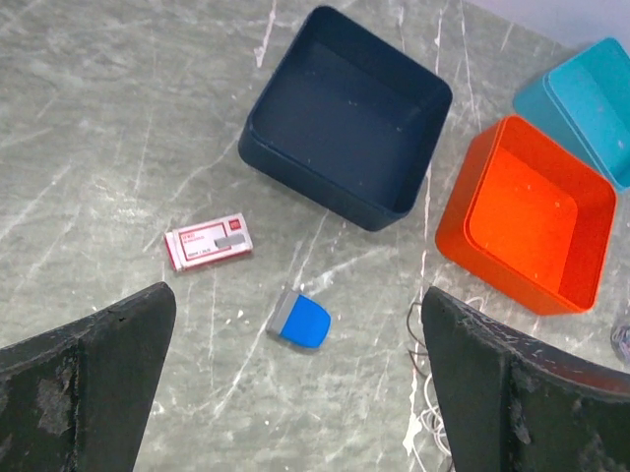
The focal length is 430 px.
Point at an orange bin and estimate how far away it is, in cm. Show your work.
Pixel: (528, 216)
Edge pixels: (459, 172), (604, 263)
Size in the image = √((604 − 459)² + (263 − 172)²) = 171 px
True size ≈ 19.9 cm
Depth = focal length × true size ÷ size in the image = 430 × 19.9 ÷ 171 = 50.0 cm
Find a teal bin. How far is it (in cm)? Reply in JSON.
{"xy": [592, 103], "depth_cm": 64.1}
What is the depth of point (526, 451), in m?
0.075
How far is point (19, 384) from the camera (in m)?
0.070
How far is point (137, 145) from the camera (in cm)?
40.9
